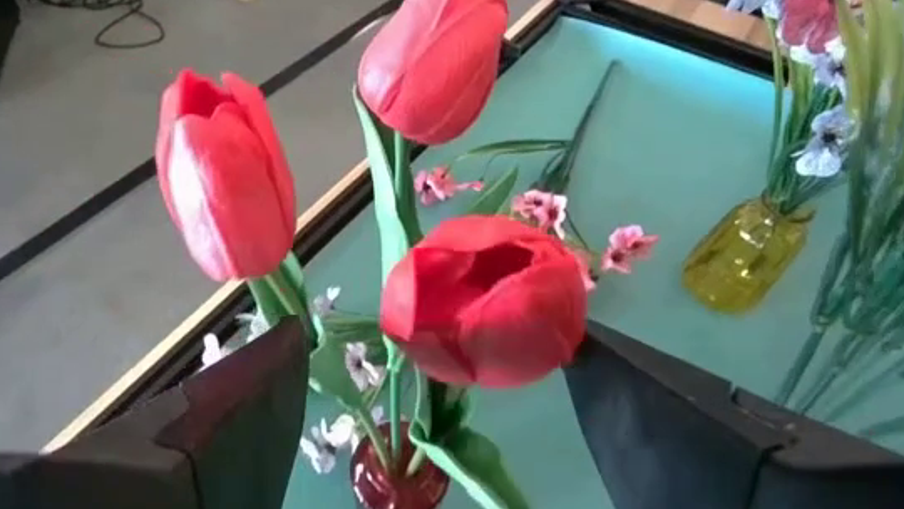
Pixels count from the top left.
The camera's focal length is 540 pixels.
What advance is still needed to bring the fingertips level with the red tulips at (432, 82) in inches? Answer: 2
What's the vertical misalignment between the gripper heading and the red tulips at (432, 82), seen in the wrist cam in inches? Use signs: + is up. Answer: +2
